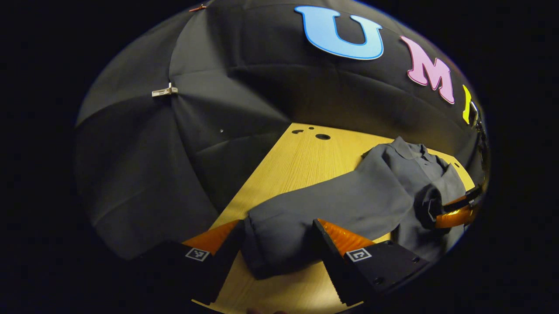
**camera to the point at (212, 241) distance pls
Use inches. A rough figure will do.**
about 3 in

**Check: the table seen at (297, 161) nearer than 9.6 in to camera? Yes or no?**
no

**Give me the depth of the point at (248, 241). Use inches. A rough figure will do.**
about 5 in

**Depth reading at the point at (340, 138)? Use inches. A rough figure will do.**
about 18 in

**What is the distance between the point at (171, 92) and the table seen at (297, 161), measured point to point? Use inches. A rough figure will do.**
about 19 in

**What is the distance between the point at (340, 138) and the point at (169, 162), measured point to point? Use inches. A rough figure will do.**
about 24 in

